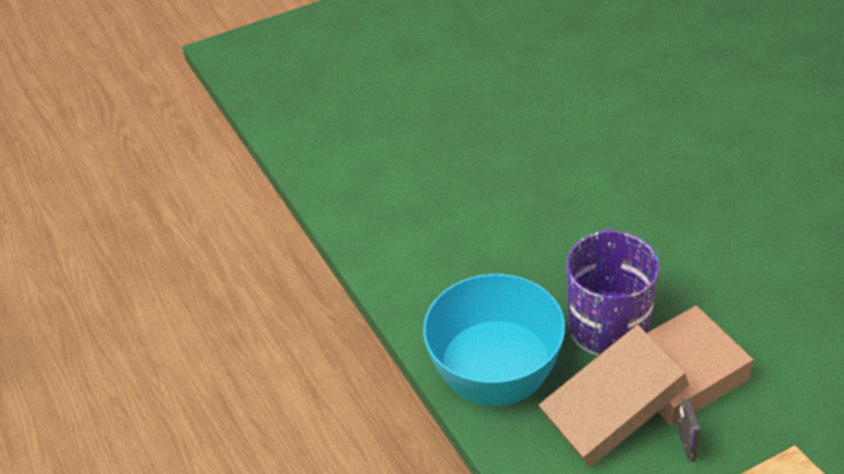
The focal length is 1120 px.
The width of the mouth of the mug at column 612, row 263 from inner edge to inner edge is 9.1 cm.
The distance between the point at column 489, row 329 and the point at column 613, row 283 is 14.7 cm.
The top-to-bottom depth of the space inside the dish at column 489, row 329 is 5.8 cm.
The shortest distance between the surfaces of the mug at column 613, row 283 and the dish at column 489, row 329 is 1.5 cm.
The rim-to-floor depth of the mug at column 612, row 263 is 9.1 cm.
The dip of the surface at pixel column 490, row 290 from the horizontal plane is 78°.
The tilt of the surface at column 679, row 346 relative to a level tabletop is 0°.
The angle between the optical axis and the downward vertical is 45°.
